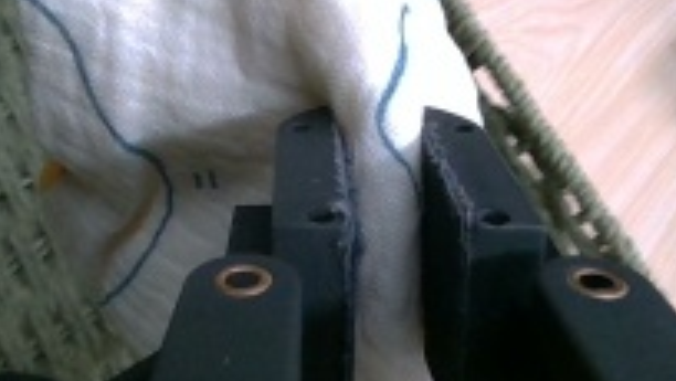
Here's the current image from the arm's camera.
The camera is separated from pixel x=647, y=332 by 6.7 centimeters.
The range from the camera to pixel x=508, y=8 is 45.6 centimeters.
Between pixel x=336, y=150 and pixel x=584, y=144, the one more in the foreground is pixel x=336, y=150.
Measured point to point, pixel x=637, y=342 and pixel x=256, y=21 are 6.7 centimeters apart.
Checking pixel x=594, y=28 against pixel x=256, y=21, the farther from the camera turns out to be pixel x=594, y=28.
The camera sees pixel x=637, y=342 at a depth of 6.5 centimeters.
